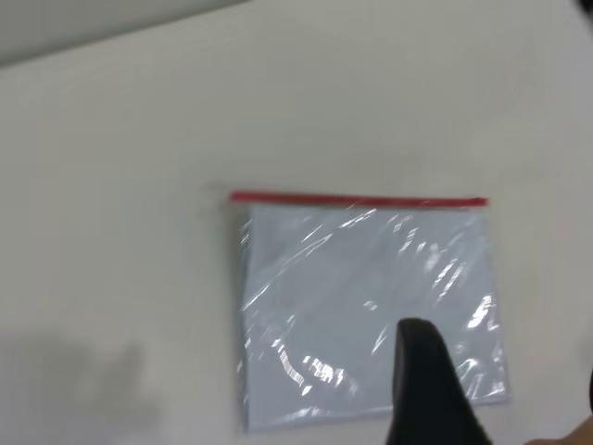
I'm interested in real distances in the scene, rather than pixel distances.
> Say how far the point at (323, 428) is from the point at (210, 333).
0.150 m
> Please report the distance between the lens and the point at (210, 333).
0.535 m
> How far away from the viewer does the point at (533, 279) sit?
0.707 m
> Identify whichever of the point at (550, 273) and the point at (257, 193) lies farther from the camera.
the point at (550, 273)
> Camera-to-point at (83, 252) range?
0.510 m
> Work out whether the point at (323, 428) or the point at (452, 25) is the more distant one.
the point at (452, 25)
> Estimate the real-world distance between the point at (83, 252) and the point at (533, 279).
0.520 m
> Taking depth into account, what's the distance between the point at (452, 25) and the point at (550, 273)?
0.343 m
